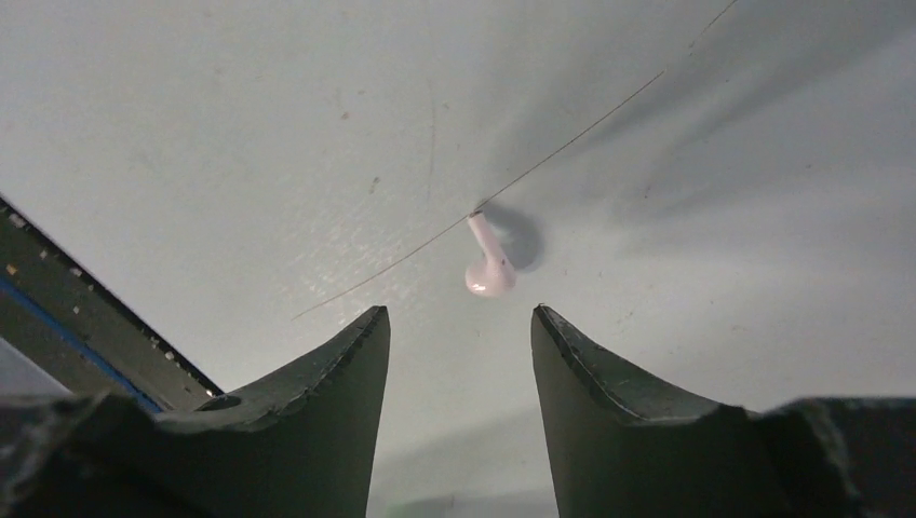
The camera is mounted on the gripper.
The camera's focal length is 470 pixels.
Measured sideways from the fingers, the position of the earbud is 0.4 inches to the right.
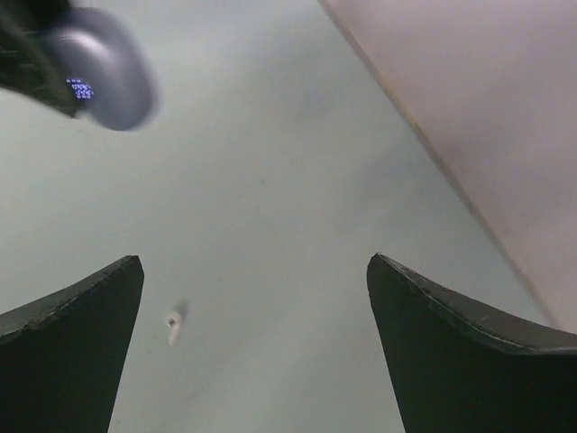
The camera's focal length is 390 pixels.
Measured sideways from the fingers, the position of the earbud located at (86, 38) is 3.1 inches to the left.
